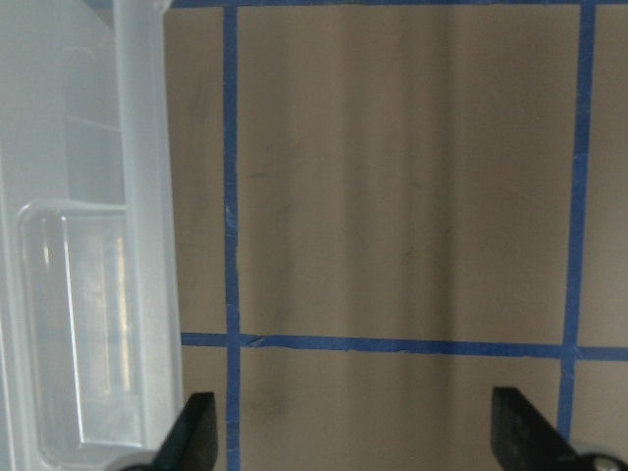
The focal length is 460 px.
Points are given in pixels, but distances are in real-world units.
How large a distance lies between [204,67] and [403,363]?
0.829 ft

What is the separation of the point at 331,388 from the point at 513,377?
0.429 feet

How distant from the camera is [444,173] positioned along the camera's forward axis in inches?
12.34

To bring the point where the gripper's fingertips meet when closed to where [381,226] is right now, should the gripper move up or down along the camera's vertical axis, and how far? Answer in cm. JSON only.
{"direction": "up", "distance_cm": 6.4}

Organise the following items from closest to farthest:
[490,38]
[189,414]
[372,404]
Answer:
[189,414], [490,38], [372,404]

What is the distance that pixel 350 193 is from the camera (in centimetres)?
31.9

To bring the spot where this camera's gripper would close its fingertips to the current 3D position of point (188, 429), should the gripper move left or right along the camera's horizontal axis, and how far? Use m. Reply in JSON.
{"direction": "left", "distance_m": 0.046}

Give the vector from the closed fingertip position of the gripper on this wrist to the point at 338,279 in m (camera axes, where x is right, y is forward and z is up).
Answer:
(0.004, 0.166, 0.026)

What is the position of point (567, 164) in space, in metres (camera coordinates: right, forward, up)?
(0.170, 0.307, 0.048)

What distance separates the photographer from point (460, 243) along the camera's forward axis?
1.043 ft

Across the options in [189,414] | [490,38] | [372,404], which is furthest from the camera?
[372,404]

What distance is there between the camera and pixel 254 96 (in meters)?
0.32

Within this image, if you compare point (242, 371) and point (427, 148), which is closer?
point (427, 148)

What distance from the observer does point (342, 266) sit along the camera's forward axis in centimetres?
32.5

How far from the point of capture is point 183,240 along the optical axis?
331 millimetres

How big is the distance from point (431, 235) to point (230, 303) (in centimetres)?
15.2

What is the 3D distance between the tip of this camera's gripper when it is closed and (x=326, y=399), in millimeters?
187

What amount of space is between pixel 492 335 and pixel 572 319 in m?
0.06

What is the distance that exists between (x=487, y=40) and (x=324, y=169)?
137 mm

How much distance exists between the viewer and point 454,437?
0.33 m

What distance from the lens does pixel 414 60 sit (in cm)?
30.7

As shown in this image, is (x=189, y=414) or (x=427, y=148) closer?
(x=189, y=414)

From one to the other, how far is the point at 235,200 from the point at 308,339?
0.11 meters

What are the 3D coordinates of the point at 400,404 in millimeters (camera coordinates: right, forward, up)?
(62, 333, -124)

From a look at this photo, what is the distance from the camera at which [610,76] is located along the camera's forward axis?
30.0 centimetres

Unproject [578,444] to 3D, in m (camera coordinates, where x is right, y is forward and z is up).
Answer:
(0.189, 0.327, -0.151)
